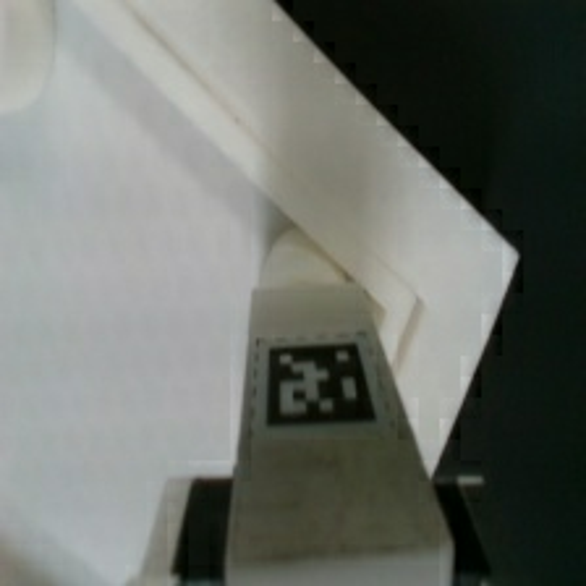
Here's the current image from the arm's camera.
Query: Which is further into the scene, the point at <527, 184> or the point at <51, 524>?
Result: The point at <51, 524>
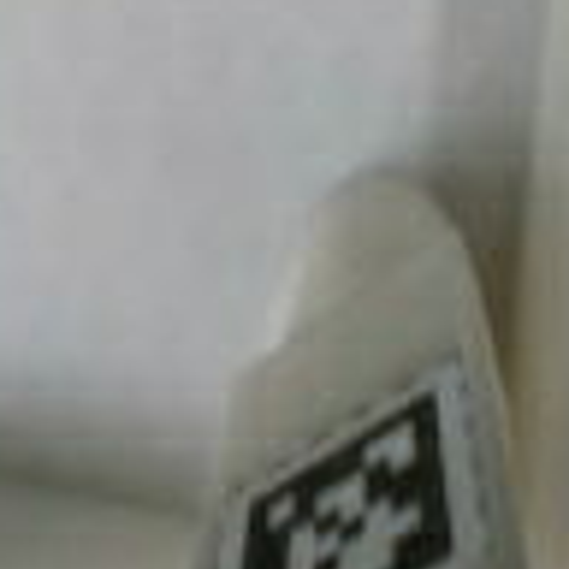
Query: Which is further into the scene, the point at <554, 38> or the point at <483, 512>?
Result: The point at <554, 38>
